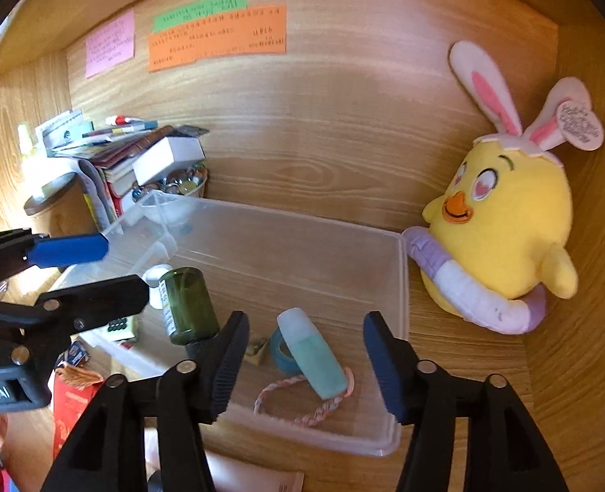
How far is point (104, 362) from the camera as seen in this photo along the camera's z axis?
16.3 cm

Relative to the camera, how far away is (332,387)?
0.471 feet

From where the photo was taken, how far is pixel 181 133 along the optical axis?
277 millimetres

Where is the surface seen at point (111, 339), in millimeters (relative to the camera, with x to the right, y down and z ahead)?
(-167, 80, 166)

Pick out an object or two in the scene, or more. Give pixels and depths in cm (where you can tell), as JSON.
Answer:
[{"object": "pink braided cord", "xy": [296, 410]}, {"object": "teal bottle", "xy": [313, 354], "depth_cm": 16.0}, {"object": "yellow plush chick", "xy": [511, 236], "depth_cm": 13.6}, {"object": "green bottle", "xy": [189, 307], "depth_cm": 16.9}, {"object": "blue tape ring", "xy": [281, 354]}, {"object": "cream tube", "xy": [259, 486]}]

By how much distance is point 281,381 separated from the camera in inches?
6.79

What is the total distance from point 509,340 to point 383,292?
159 millimetres

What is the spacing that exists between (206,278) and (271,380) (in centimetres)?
12.9

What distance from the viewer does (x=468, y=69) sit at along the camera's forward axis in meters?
0.165

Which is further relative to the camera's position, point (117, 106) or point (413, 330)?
point (117, 106)

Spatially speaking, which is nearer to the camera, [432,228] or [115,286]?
[115,286]

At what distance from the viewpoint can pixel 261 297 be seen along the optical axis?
23.7 cm

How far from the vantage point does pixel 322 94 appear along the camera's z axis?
246 mm

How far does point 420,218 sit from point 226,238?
0.240 meters

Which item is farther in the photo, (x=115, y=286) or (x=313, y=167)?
(x=313, y=167)

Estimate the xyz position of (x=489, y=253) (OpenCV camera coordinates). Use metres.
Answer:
(0.136, 0.004, 0.149)

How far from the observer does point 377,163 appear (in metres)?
0.281

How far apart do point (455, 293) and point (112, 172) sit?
0.385m
